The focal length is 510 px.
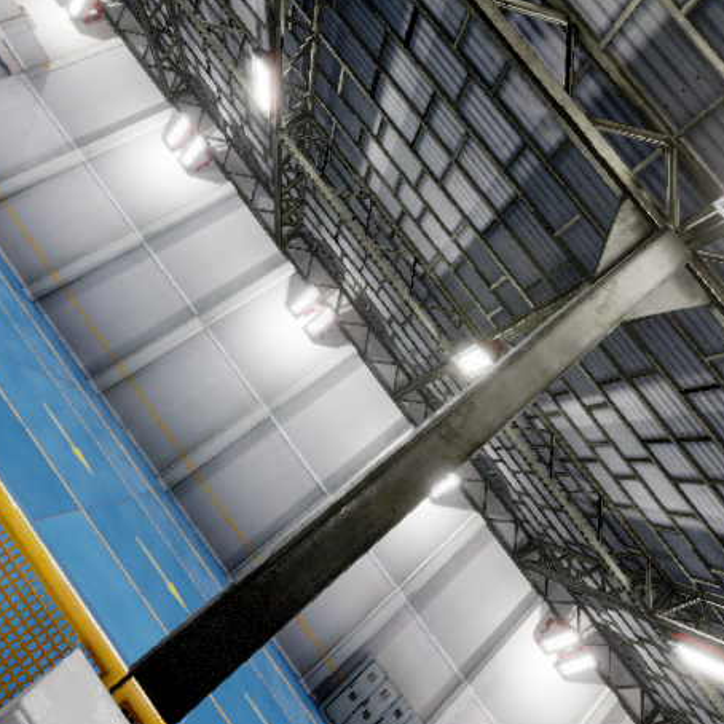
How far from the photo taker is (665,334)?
761cm

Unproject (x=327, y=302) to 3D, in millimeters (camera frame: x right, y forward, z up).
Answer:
(-1275, 20356, 2444)

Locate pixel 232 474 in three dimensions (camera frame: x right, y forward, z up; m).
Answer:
(-4.38, 18.75, -3.79)

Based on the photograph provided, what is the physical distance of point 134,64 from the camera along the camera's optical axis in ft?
68.6

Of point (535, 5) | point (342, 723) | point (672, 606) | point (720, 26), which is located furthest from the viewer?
point (342, 723)

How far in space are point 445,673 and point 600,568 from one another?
7.02 m

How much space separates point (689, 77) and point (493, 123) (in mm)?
3362

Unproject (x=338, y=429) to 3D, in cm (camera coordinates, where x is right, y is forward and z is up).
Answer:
(-76, 1951, -243)

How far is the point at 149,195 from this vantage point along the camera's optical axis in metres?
20.0

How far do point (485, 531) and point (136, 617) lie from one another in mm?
13109

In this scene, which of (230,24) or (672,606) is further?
(230,24)

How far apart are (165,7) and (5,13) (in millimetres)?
5296

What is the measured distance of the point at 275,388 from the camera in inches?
766

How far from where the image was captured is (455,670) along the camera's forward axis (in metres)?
18.7

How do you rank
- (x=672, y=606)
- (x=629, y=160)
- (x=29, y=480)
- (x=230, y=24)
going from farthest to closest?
(x=230, y=24) > (x=672, y=606) > (x=29, y=480) > (x=629, y=160)

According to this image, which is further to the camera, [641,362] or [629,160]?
[641,362]

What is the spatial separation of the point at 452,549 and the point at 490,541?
1.62 m

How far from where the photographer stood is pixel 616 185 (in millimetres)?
5291

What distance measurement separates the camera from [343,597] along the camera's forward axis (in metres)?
18.6

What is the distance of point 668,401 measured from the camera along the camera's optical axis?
8.53 m

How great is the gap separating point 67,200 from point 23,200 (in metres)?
1.40

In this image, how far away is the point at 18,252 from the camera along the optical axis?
19.0 m

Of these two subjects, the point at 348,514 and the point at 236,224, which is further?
the point at 236,224
